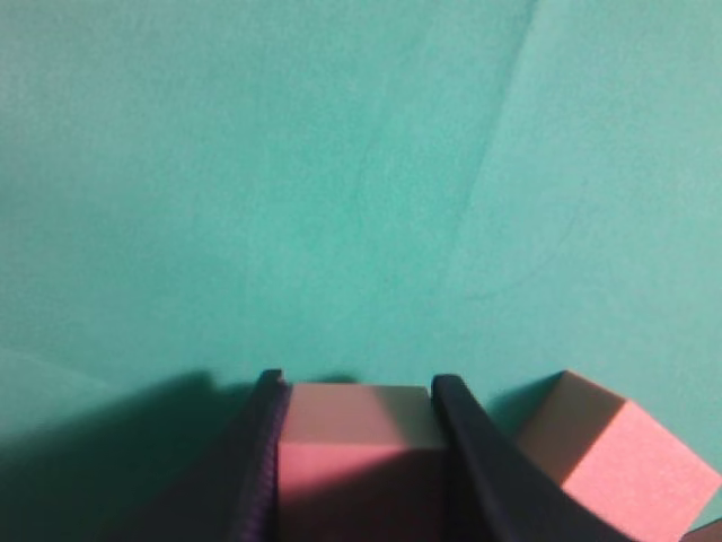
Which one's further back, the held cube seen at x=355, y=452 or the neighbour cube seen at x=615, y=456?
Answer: the neighbour cube
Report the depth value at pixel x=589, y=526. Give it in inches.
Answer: about 2.7 in
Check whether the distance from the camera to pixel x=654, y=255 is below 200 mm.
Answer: yes
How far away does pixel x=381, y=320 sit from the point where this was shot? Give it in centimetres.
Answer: about 14.8 cm
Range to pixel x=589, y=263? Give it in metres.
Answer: about 0.153 m
